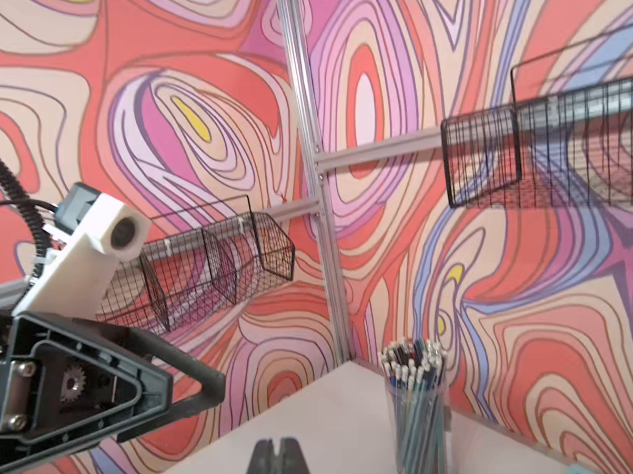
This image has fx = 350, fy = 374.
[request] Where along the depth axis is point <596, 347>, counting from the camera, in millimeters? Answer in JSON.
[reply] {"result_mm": 513}
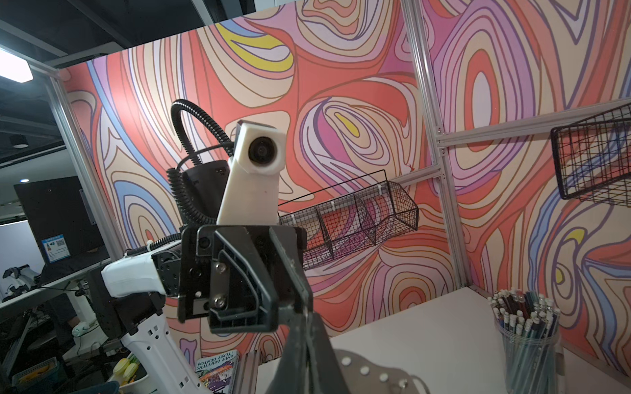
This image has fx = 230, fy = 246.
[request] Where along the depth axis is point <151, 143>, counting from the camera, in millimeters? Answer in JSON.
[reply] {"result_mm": 638}
